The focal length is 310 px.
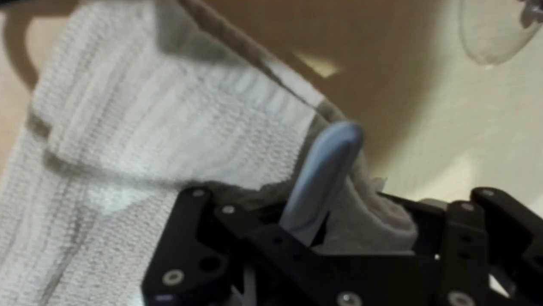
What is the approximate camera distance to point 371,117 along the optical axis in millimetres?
180

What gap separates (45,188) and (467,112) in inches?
9.58

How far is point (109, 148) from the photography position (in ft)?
0.395

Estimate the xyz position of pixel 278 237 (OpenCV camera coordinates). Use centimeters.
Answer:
(0.2, 2.6, 9.8)

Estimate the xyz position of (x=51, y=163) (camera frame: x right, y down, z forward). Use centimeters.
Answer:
(-8.1, 0.4, 11.6)

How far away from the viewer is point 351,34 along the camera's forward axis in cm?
15.2

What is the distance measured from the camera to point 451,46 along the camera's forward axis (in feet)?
0.602

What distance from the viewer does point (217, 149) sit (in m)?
0.132

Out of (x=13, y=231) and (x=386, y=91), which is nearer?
(x=13, y=231)

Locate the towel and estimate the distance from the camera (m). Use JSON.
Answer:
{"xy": [126, 128], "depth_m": 0.121}

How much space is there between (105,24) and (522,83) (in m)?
0.268

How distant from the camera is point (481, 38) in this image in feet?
0.627

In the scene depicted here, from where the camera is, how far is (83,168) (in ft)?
0.391

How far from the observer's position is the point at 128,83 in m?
0.115

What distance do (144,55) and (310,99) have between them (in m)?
0.068

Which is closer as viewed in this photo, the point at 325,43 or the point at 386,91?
the point at 325,43

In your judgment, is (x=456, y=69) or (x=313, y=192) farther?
(x=456, y=69)

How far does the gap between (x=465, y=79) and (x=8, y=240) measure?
25.2 cm
